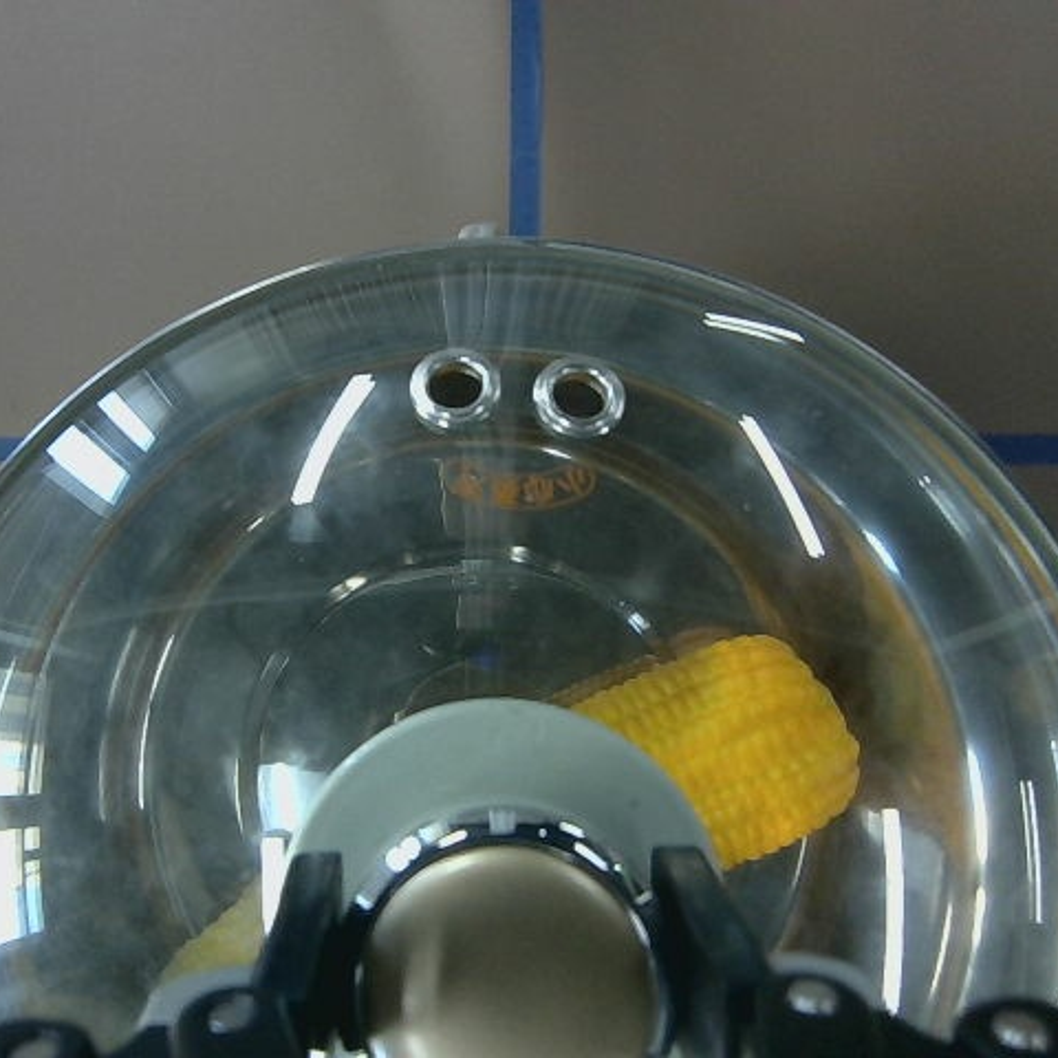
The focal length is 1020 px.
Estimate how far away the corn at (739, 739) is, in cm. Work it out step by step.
Physical size: about 5.0 cm
Edge pixels: (664, 663), (822, 823)
Apparent size = sqrt((822 - 664)^2 + (823 - 663)^2) = 225 px
Distance from the camera = focal length * physical size / apparent size = 1020 * 5.0 / 225 = 22.7 cm
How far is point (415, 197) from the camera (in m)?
0.347
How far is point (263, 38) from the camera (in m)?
0.354
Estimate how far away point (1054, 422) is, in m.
0.331
